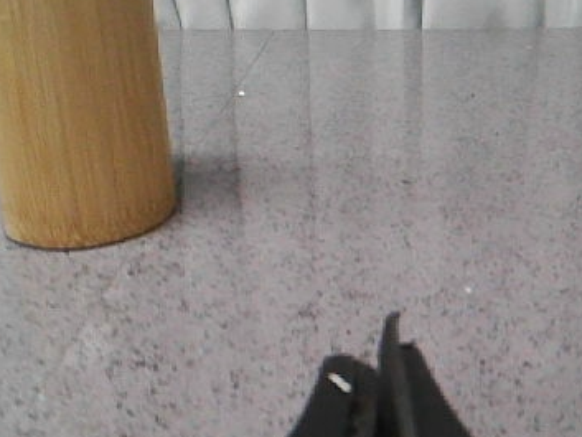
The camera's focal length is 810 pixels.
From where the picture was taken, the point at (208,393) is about 27.8 centimeters away.
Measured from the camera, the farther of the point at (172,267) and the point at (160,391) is the point at (172,267).
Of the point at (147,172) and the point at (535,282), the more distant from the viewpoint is the point at (147,172).
